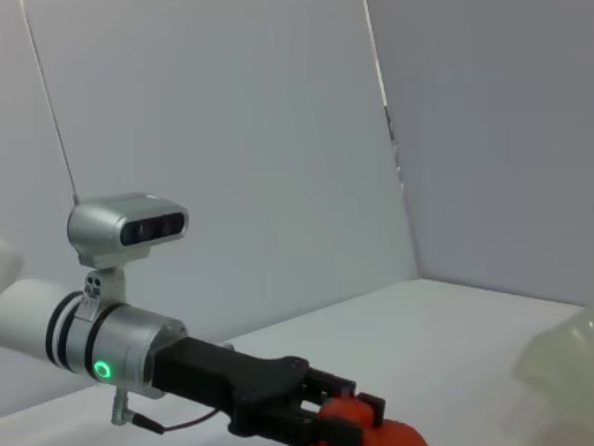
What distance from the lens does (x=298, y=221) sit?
1005mm

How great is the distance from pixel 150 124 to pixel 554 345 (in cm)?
53.0

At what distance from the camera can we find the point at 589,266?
78.8 cm

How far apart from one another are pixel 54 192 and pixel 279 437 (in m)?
0.49

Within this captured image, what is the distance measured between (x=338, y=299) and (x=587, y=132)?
0.40 meters

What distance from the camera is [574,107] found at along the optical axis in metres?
0.75

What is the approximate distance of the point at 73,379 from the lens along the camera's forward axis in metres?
0.89

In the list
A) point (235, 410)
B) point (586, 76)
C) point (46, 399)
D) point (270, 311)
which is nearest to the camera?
point (235, 410)

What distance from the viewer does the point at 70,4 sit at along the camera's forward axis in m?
0.88

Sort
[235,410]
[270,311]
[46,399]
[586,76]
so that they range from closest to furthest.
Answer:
[235,410] → [586,76] → [46,399] → [270,311]

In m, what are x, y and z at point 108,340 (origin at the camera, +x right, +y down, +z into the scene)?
(-0.130, 0.081, 0.554)

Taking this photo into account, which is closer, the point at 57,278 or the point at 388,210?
the point at 57,278

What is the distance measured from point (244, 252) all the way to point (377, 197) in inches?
7.55

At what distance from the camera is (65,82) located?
2.899 ft

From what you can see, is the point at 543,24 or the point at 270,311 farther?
the point at 270,311

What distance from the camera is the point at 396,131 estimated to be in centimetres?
103.5

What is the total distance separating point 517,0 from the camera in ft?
2.56

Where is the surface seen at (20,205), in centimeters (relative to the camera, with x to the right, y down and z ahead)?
(-29.9, -1.9, 87.3)

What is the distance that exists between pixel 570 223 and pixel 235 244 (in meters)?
0.38

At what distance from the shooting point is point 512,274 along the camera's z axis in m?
0.90

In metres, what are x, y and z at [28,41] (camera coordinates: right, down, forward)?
(-0.286, -0.194, 0.865)

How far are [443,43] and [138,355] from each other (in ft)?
1.73
